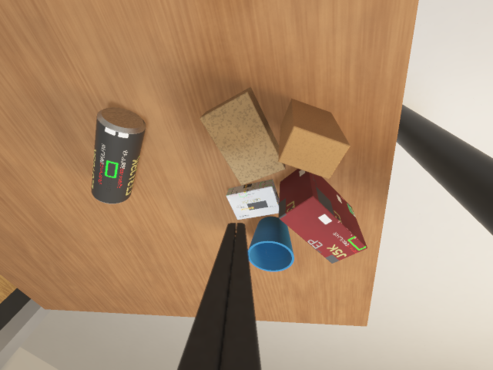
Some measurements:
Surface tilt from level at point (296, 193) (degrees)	90
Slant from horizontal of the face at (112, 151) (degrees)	16
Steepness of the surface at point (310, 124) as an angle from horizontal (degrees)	90
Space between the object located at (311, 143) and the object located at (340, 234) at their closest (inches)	1.3
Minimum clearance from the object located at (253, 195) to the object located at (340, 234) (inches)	0.3
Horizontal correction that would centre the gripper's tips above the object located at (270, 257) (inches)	6.6
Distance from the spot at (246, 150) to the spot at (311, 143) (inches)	4.0
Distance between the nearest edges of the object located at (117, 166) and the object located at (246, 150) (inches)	3.1
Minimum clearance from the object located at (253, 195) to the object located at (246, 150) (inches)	0.7
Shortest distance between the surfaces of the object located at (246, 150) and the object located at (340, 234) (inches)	0.9
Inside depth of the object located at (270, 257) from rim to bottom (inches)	2.3
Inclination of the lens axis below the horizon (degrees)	55
